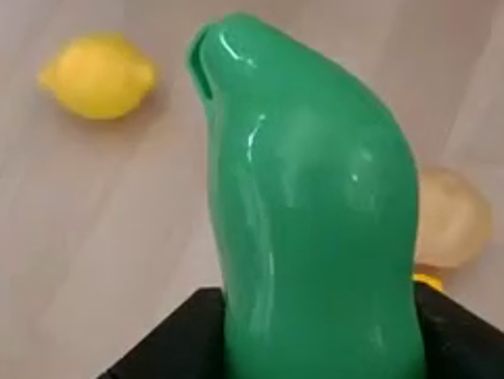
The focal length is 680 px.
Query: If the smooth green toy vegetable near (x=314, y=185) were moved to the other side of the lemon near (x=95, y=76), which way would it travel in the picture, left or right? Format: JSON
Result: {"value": "left"}
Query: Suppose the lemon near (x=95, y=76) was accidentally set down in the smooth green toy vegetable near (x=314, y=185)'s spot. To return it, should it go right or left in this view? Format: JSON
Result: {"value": "left"}
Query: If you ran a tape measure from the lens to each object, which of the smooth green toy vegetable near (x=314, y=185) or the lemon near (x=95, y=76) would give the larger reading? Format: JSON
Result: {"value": "the lemon"}
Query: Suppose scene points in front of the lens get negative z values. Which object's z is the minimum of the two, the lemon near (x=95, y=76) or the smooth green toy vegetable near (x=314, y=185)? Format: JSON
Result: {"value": "the lemon"}
